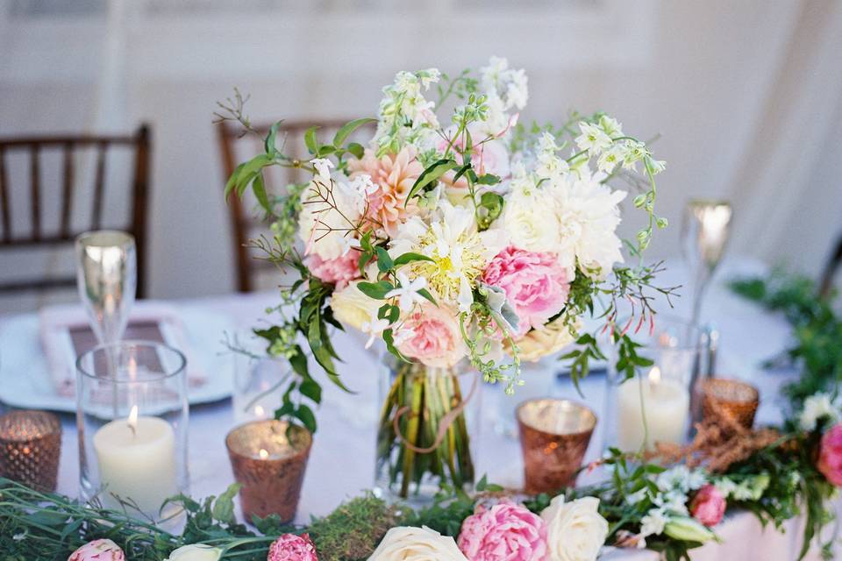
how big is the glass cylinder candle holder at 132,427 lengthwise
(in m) 0.16 meters or so.
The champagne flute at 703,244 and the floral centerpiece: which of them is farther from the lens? The champagne flute is more distant.
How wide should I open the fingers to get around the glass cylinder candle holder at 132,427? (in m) Maybe 0.10 meters.
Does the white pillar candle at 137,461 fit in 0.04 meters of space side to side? Nope.
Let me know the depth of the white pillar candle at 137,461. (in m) Estimated at 1.28 meters.
